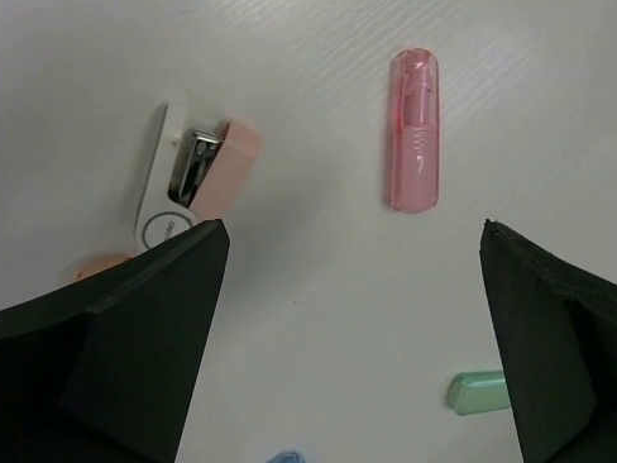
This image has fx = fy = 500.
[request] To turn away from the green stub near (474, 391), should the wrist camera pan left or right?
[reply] left
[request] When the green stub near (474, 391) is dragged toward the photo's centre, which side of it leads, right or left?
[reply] left
